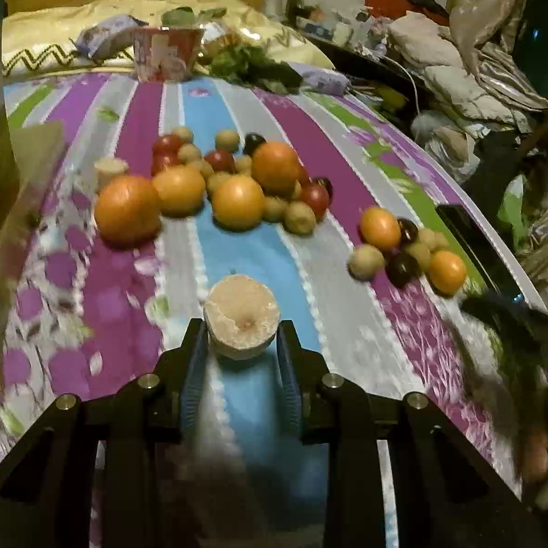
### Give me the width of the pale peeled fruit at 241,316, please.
1.1 inches

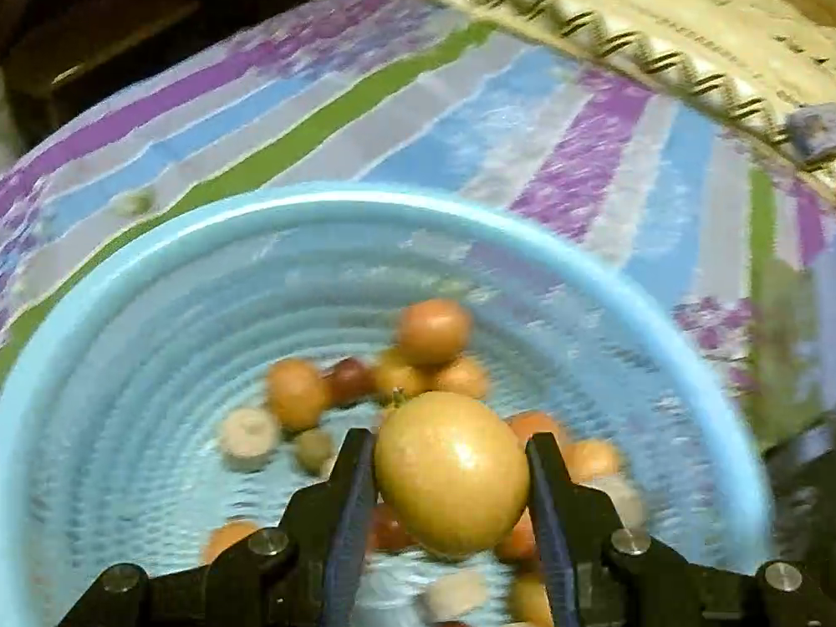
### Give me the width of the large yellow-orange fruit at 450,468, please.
1.5 inches

